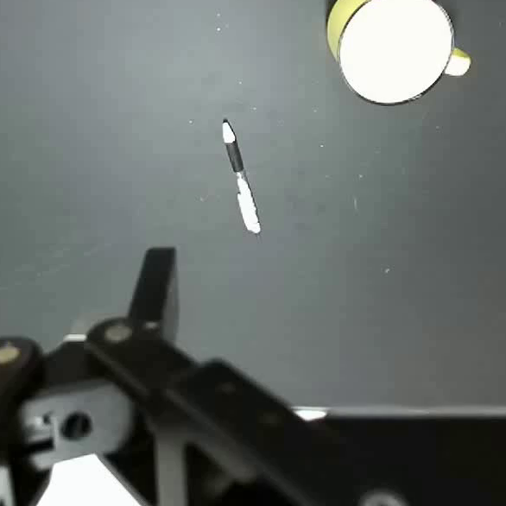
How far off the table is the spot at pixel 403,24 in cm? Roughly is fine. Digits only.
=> 9
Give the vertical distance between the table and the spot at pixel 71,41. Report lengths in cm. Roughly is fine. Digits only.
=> 0
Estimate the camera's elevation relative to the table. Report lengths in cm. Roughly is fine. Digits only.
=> 59
